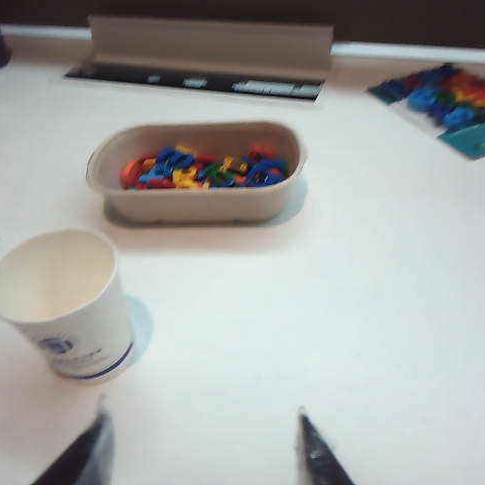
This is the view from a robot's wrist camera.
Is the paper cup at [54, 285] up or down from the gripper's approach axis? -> Go down.
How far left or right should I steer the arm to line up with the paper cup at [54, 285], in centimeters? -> That's 12.1 cm to the left.
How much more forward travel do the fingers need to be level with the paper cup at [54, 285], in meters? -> Roughly 0.179 m ahead of the tips.
